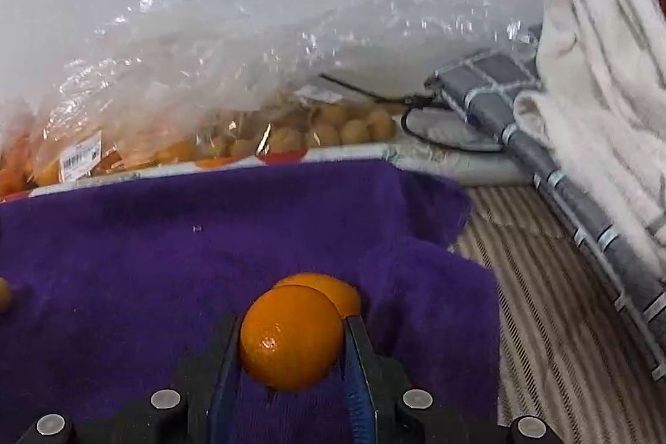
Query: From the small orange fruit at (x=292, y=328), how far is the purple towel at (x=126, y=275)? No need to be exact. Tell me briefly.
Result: Just about 164 mm.
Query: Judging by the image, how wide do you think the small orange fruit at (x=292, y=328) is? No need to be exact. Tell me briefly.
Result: Probably around 29 mm.
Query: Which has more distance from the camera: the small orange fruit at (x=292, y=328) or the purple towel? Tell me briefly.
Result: Probably the purple towel.
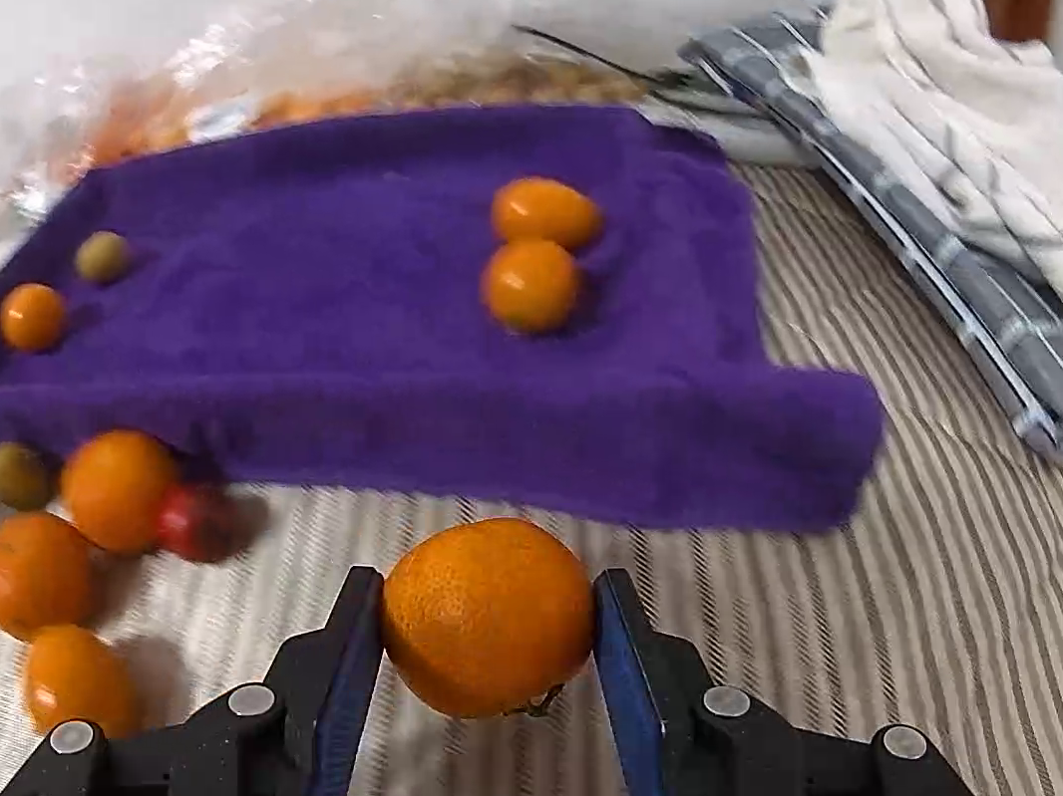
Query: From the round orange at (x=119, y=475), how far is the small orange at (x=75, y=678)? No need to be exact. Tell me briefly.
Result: Just about 62 mm.
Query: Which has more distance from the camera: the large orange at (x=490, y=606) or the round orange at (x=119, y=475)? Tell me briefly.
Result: Probably the round orange.
